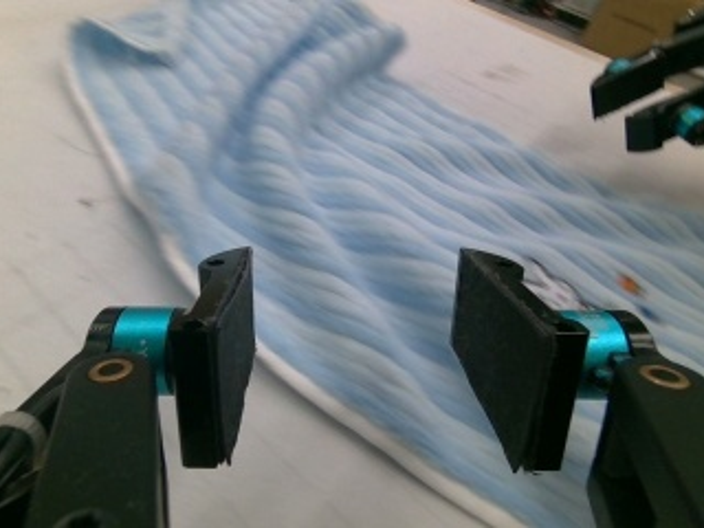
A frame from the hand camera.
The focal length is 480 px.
> Seen from the camera, which is farther off, the spot at (73, 284) or the spot at (383, 111)?
The spot at (383, 111)
> How much distance lies between the spot at (388, 342) and the spot at (73, 284), point to point?
116 millimeters
> Judging from the image, how far is the spot at (7, 214) from the spot at (654, 124)?
306 millimeters
> Say the depth of the spot at (623, 419).
68 millimeters
> Please tell me whether the spot at (654, 124) or the spot at (7, 214) is farther from the camera.
The spot at (654, 124)
